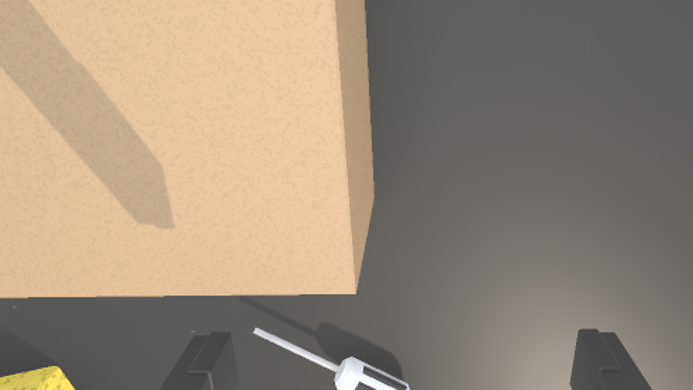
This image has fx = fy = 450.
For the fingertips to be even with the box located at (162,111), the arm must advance 2.2 cm.
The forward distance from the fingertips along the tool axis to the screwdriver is 9.0 cm.
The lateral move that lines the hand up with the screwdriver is 2.6 cm to the left.
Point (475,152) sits 11.4 cm from the gripper's fingertips.
